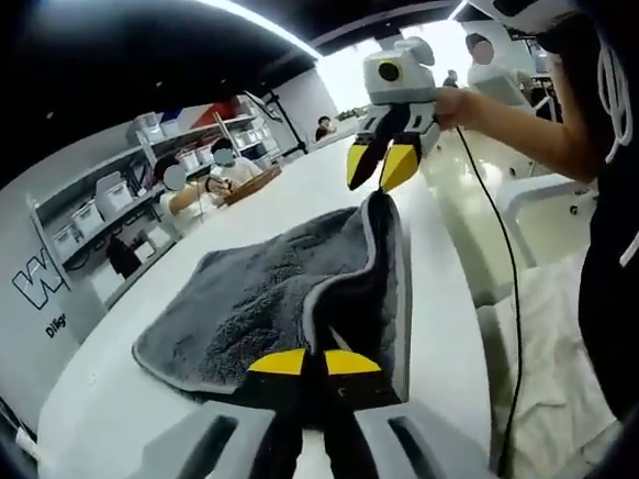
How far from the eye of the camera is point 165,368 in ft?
0.60

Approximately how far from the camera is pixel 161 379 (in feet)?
0.59

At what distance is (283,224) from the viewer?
44.7 centimetres

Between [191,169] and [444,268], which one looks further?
[191,169]

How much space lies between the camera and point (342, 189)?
48.0 cm

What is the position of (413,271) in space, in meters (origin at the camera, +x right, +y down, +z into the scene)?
(0.079, 0.027, 0.181)

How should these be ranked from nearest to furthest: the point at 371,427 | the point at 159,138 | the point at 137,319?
the point at 371,427
the point at 137,319
the point at 159,138

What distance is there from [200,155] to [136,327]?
10.759 feet

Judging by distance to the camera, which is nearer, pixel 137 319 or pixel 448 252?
pixel 448 252

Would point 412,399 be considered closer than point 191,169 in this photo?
Yes

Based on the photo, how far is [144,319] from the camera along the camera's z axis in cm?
37.1

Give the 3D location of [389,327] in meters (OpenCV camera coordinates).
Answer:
(0.047, 0.058, 0.141)

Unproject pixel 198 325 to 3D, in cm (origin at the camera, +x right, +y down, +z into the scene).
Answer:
(-13.8, 9.8, 22.5)

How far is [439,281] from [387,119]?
0.18 m

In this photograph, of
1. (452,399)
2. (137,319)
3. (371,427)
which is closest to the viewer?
(371,427)

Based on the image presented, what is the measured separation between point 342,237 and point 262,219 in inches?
14.64

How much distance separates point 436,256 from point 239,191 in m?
1.25

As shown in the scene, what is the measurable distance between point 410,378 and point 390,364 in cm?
1.6

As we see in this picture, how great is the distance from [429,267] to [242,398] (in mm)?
167

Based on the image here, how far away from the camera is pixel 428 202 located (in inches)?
10.57

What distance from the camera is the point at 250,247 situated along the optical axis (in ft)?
1.19

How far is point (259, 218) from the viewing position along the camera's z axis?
605 mm

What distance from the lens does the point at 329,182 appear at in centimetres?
58.7
